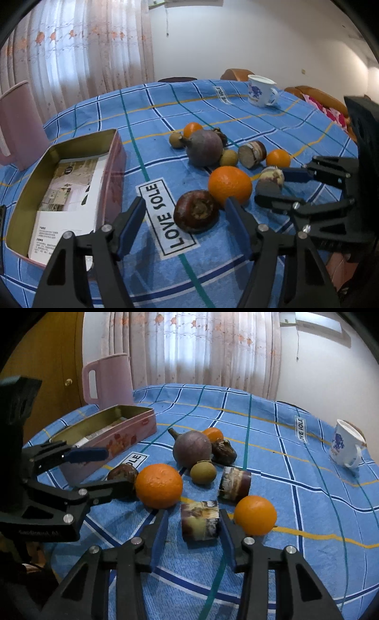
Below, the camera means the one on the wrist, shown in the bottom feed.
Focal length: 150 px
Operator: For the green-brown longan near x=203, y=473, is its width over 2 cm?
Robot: Yep
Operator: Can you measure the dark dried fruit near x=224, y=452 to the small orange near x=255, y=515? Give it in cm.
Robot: Approx. 10.2 cm
